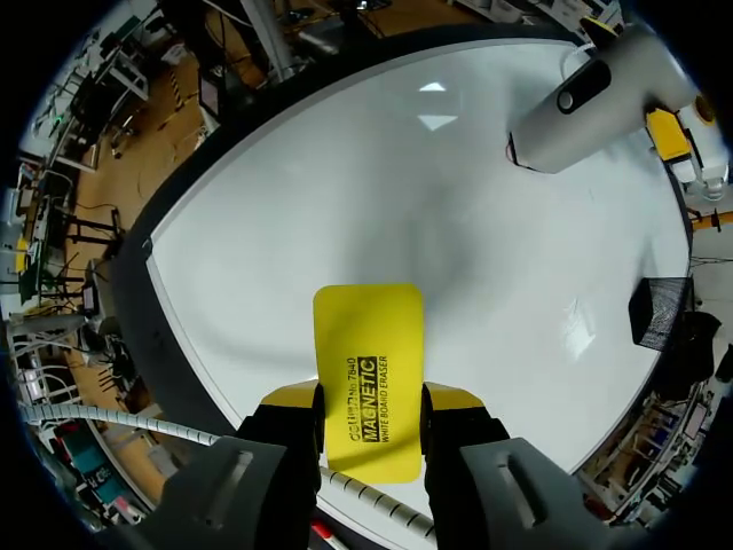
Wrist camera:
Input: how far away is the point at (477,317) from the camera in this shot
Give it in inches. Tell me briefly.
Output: Estimated at 7.0 inches.
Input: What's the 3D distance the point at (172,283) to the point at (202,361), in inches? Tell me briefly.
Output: roughly 3.3 inches
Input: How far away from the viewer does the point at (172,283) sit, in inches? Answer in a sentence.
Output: That's 7.2 inches.
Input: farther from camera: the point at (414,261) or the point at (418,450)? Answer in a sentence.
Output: That would be the point at (414,261).
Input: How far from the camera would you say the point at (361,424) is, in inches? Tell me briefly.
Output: 3.5 inches or so.
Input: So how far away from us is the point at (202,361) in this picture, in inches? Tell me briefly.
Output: About 7.2 inches.
